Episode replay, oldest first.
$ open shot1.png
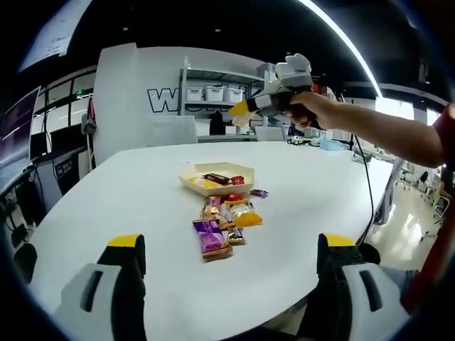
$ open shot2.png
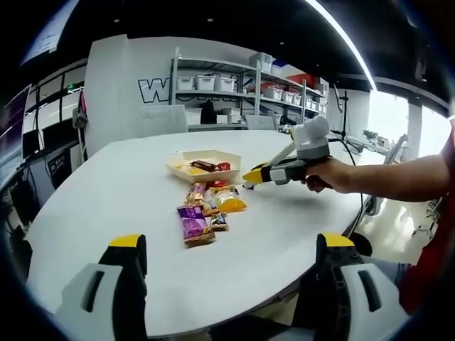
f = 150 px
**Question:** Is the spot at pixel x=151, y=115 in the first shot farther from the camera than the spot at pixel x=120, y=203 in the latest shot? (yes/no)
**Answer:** Yes

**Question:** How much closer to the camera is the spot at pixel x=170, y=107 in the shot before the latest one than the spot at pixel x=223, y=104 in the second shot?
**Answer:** 0.43 m

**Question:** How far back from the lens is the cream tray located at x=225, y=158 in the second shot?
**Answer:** 0.49 m

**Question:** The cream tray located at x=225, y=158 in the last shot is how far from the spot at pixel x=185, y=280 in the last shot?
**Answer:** 0.39 m

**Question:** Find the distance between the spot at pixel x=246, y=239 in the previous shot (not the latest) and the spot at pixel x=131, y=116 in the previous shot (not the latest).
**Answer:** 2.74 m

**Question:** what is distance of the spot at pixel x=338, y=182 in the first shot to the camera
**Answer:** 0.44 m

